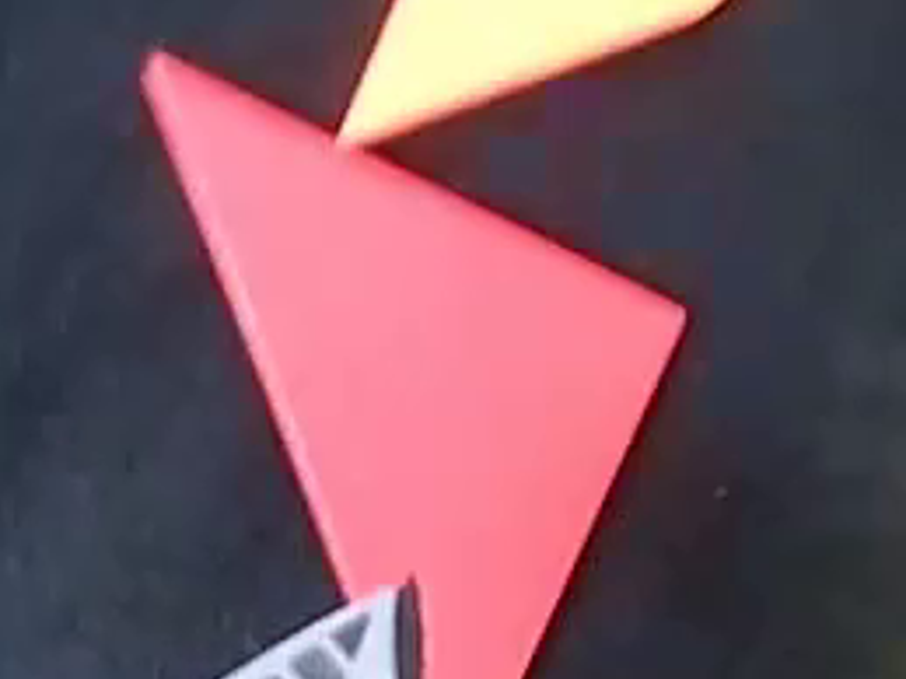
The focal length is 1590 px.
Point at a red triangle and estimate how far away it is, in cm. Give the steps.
Location: (456, 372)
Edge pixels: (289, 448), (666, 299)
Span in pixels = √((666 − 289)² + (448 − 299)²) = 405 px
Physical span ≈ 5.1 cm
Distance = focal length × physical span / span in pixels = 1590 × 5.1 / 405 = 20.0 cm
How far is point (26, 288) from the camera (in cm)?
19.0
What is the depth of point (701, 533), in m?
0.202
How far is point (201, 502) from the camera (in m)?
0.192
